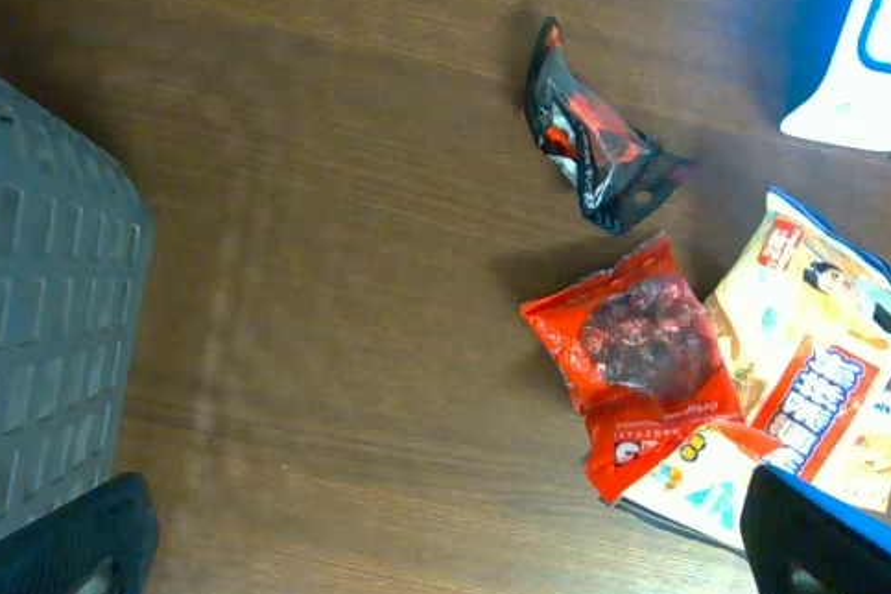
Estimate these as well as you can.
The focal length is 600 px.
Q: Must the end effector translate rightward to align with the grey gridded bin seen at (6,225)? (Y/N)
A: N
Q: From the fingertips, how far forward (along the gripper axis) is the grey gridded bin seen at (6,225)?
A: 0.138 m
